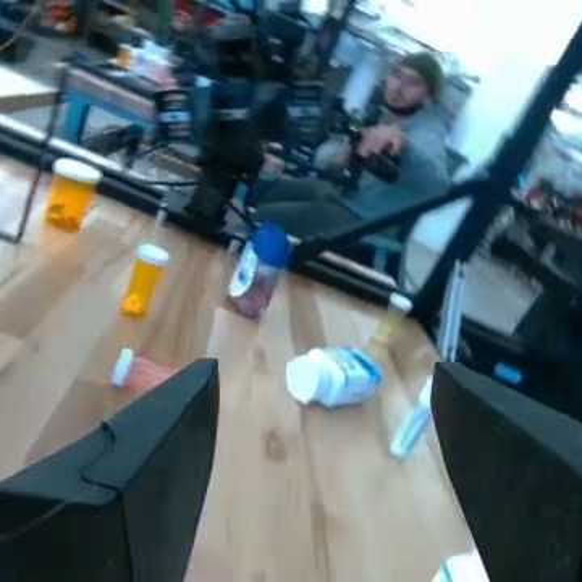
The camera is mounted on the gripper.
From the fingertips, how far forward (along the gripper axis) is the white bottle near 333,377? Use a full sentence.
Along the gripper's pointing direction, the white bottle near 333,377 lies ahead of the fingertips by 12.4in.
